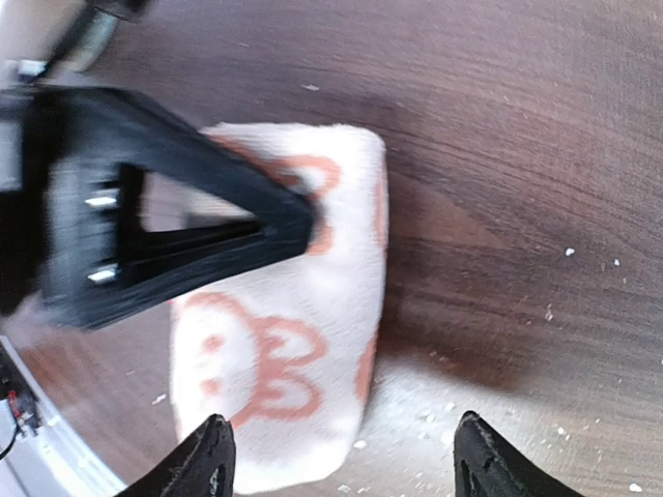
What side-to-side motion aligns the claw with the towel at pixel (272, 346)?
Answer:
0.9 inches left
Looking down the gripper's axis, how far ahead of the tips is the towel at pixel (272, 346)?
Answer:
1.0 inches
